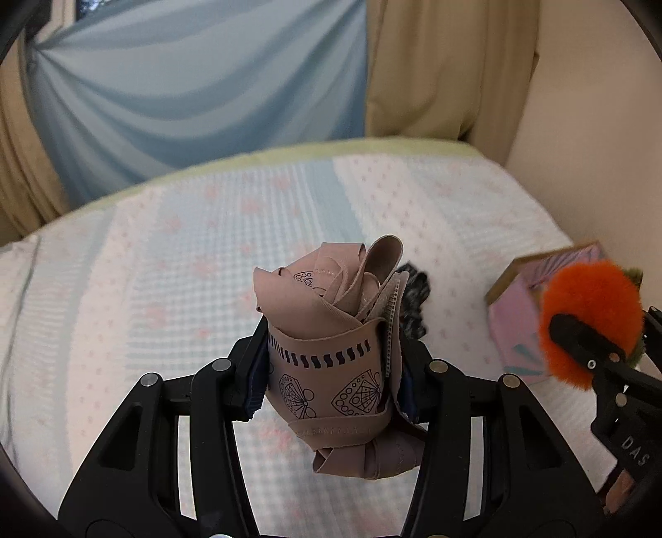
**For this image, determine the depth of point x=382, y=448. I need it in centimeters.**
7.7

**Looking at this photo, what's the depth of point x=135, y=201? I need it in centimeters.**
50.4

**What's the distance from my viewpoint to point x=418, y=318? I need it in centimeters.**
32.2

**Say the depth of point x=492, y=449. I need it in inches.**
1.8

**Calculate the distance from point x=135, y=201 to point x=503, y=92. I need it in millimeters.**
1127

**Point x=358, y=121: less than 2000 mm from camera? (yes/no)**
yes

